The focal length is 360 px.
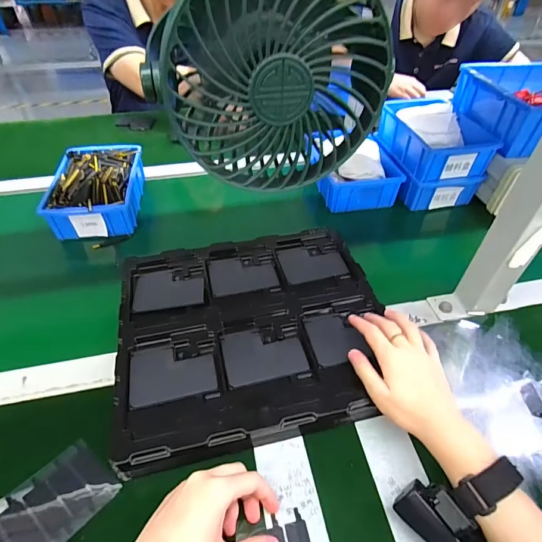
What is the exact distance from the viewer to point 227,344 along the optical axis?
0.418 m

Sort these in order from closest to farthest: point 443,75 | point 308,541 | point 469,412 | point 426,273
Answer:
point 308,541
point 469,412
point 426,273
point 443,75

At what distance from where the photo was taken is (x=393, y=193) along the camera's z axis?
2.129 feet

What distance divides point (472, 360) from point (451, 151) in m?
0.342

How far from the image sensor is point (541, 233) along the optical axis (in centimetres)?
38.3

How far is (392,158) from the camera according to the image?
68.4 cm

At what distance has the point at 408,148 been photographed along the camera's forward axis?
0.644 meters

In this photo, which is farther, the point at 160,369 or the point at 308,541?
the point at 160,369

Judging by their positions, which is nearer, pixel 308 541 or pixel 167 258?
pixel 308 541

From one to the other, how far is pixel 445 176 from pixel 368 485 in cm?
51.2

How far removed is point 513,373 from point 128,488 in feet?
1.463

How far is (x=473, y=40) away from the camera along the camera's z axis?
107.7cm

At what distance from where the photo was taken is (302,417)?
356 millimetres

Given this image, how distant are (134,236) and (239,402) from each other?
37.4cm

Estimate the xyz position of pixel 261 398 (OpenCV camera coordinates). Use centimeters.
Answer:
(-1.0, 13.3, 37.6)

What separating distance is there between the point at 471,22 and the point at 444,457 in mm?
1239

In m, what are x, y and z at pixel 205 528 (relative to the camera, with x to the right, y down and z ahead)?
(-0.050, 0.197, 0.275)

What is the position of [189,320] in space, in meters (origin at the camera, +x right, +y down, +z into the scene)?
(-0.101, 0.061, 0.440)

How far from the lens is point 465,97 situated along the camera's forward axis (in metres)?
0.680

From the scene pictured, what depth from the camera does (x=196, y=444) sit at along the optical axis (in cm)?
33.8

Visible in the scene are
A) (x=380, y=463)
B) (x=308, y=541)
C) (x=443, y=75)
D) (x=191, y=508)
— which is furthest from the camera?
(x=443, y=75)

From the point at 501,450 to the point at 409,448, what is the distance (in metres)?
0.096
